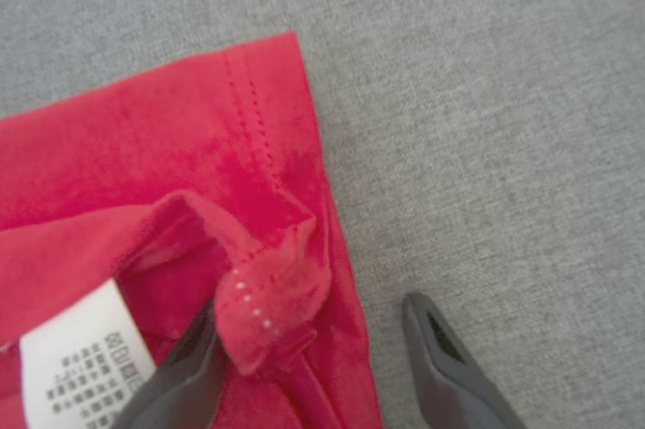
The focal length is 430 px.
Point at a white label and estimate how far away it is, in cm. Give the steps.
Position in the image: (87, 361)
Edges: (25, 413), (149, 352)
Apparent size = sqrt((149 - 25)**2 + (413 - 352)**2) = 138 px
Actual size ~ 2.7 cm
Depth = focal length * actual size / apparent size = 430 * 2.7 / 138 = 8.4 cm
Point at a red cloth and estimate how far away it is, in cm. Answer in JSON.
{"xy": [148, 183], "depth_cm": 10.2}
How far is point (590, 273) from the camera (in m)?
0.095
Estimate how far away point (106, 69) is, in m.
0.124
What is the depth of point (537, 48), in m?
0.109
